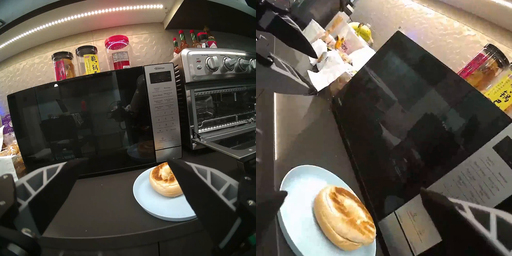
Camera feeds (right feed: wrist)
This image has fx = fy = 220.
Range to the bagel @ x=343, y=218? 291 millimetres
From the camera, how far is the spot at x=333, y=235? 280 millimetres
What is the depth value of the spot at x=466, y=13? 1068 millimetres
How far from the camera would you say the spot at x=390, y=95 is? 535 millimetres
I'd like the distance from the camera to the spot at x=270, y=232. 248 millimetres
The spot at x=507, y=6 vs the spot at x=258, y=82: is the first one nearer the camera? no
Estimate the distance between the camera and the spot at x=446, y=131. 406 millimetres
